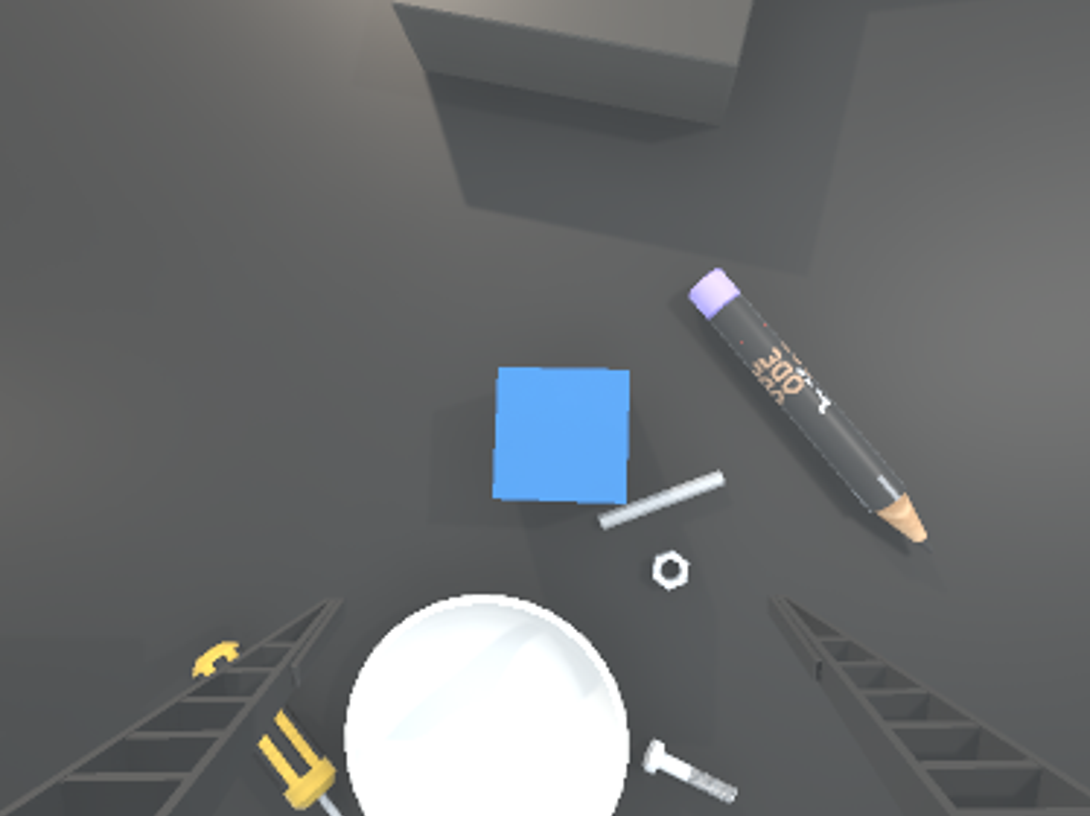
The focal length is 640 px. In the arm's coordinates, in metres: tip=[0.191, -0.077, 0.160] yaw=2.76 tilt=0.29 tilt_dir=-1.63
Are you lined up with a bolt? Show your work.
Bolt: pixel (686, 770)
Where the gripper would land: (583, 552)
Gap right in the picture ≈ 0.038 m
Gap up in the picture ≈ -0.081 m
Picture right, in the arm's axes = (cos(yaw), sin(yaw)) = (cos(2.76), sin(2.76)) = (-0.928, 0.372)
Picture up, in the arm's axes = (-sin(yaw), cos(yaw)) = (-0.372, -0.928)
Move = gap right · picture right + gap up · picture up = 0.038 · (-0.928, 0.372) + (-0.081) · (-0.372, -0.928) = (-0.005, 0.089) m
Goal = tip + move = (0.191, -0.077) + (-0.005, 0.089) = (0.186, 0.012) m
Distance to move = √((-0.005)² + 0.089²) = 0.089 m
Lined up (within 0.02 m)? 0.089 ≥ 0.02, so no
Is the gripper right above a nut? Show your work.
Nut: pixel (674, 581)
Where the gripper would land: (583, 552)
Gap right in the picture ≈ 0.035 m
Gap up in the picture ≈ -0.011 m
Picture right, in the arm's axes = (cos(yaw), sin(yaw)) = (cos(2.76), sin(2.76)) = (-0.928, 0.372)
Picture up, in the arm's axes = (-sin(yaw), cos(yaw)) = (-0.372, -0.928)
Move = gap right · picture right + gap up · picture up = 0.035 · (-0.928, 0.372) + (-0.011) · (-0.372, -0.928) = (-0.028, 0.023) m
Goal = tip + move = (0.191, -0.077) + (-0.028, 0.023) = (0.163, -0.054) m
Distance to move = √((-0.028)² + 0.023²) = 0.036 m
Lined up (within 0.02 m)? 0.036 ≥ 0.02, so no
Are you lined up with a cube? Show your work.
Cube: pixel (561, 435)
Where the gripper would land: (583, 552)
Gap right in the picture ≈ -0.005 m
Gap up in the picture ≈ 0.044 m
Picture right, in the arm's axes = (cos(yaw), sin(yaw)) = (cos(2.76), sin(2.76)) = (-0.928, 0.372)
Picture up, in the arm's axes = (-sin(yaw), cos(yaw)) = (-0.372, -0.928)
Move = gap right · picture right + gap up · picture up = -0.005 · (-0.928, 0.372) + 0.044 · (-0.372, -0.928) = (-0.012, -0.043) m
Goal = tip + move = (0.191, -0.077) + (-0.012, -0.043) = (0.179, -0.120) m
Distance to move = √((-0.012)² + (-0.043)²) = 0.045 m
Lined up (within 0.02 m)? 0.045 ≥ 0.02, so no
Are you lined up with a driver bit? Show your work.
Driver bit: pixel (663, 499)
Where the gripper would land: (583, 552)
Gap right in the picture ≈ 0.031 m
Gap up in the picture ≈ 0.021 m
Picture right, in the arm's axes = (cos(yaw), sin(yaw)) = (cos(2.76), sin(2.76)) = (-0.928, 0.372)
Picture up, in the arm's axes = (-sin(yaw), cos(yaw)) = (-0.372, -0.928)
Move = gap right · picture right + gap up · picture up = 0.031 · (-0.928, 0.372) + 0.021 · (-0.372, -0.928) = (-0.037, -0.008) m
Goal = tip + move = (0.191, -0.077) + (-0.037, -0.008) = (0.154, -0.085) m
Distance to move = √((-0.037)² + (-0.008)²) = 0.038 m
Lined up (within 0.02 m)? 0.038 ≥ 0.02, so no
